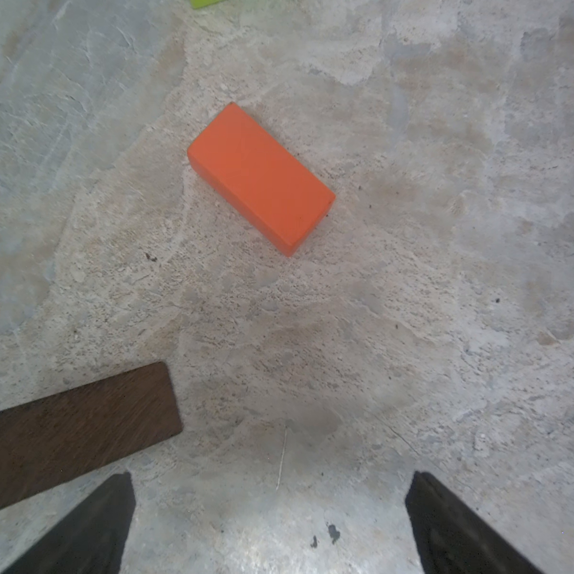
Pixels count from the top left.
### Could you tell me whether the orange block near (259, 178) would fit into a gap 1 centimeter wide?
No.

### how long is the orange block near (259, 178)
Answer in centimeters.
Roughly 6.1 centimeters at its longest.

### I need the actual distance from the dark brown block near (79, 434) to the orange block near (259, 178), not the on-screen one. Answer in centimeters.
Straight line: 11.7 centimeters.

